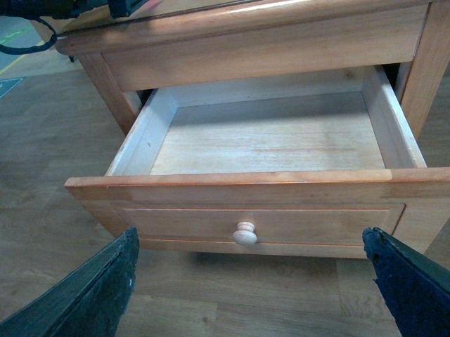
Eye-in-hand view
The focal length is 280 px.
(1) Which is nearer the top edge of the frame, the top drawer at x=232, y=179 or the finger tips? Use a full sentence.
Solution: The top drawer at x=232, y=179 is nearer the top of the frame than the finger tips.
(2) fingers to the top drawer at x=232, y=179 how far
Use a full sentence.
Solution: Right now, the top drawer at x=232, y=179 is 151 mm from the gripper tips.
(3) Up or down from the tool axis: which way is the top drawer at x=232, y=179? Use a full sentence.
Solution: In the gripper frame, the vertical direction toward the top drawer at x=232, y=179 is down.
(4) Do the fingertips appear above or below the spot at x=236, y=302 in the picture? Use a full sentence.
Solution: The fingertips appear above the spot at x=236, y=302 in the picture.
